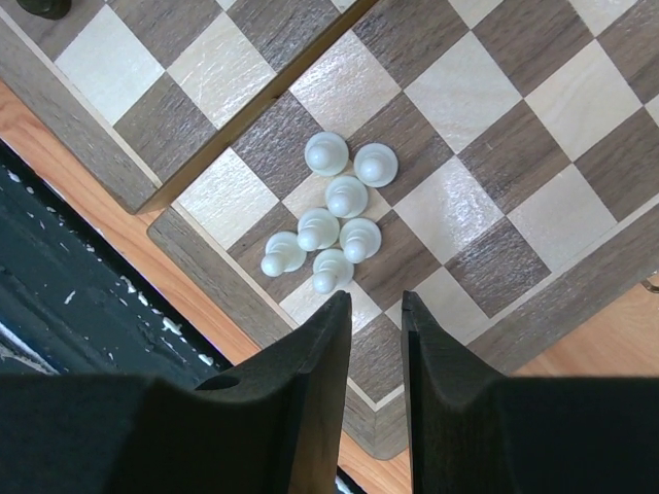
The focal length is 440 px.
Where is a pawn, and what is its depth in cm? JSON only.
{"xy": [332, 268], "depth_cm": 16.9}
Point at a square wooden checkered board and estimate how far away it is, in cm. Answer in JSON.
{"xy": [589, 122], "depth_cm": 15.7}
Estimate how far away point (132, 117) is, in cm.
16.4
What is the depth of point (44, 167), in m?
0.20
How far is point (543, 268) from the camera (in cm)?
17.2
